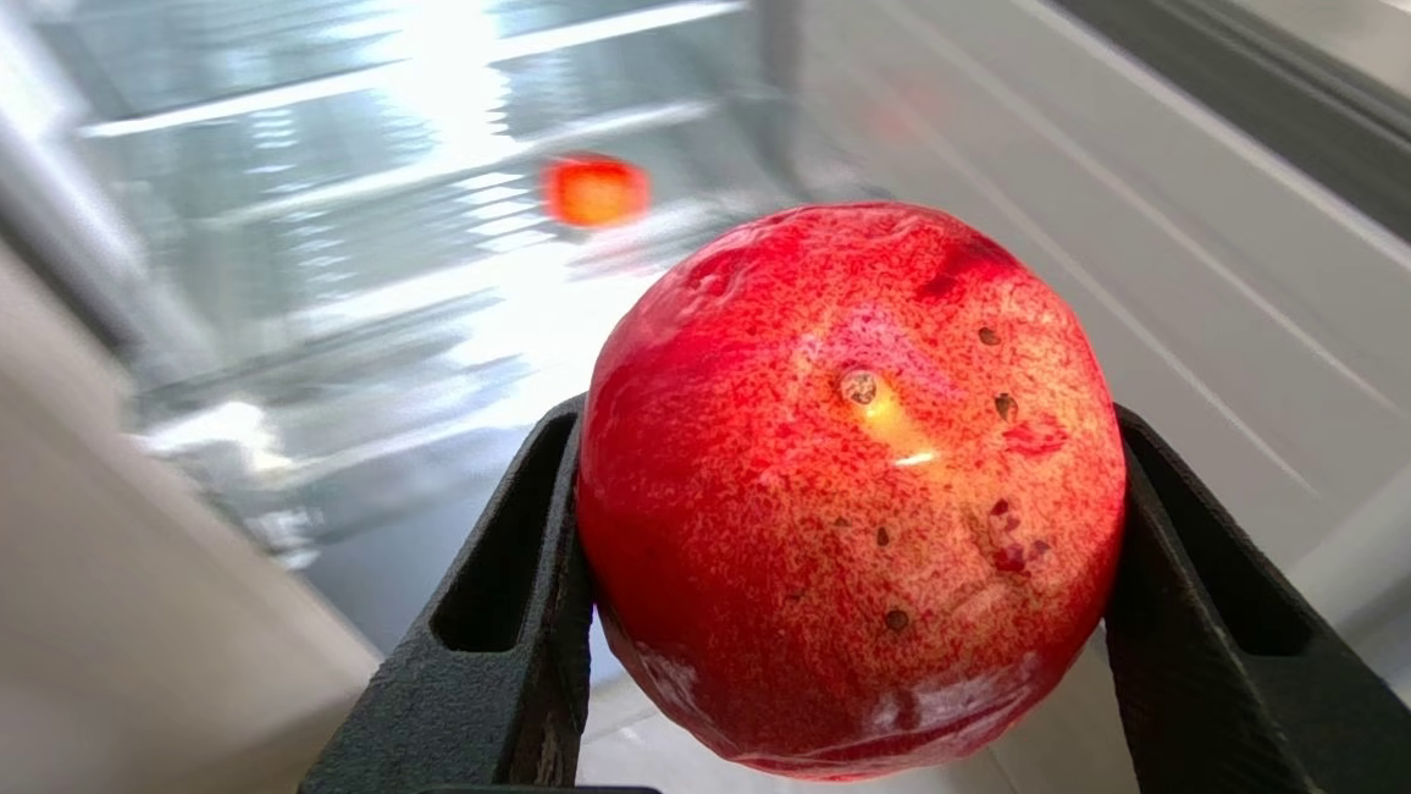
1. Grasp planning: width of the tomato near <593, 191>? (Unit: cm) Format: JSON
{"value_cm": 6.5}
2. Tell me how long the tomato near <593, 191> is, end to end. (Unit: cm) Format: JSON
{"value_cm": 10.1}
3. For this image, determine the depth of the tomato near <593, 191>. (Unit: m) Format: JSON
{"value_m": 0.717}
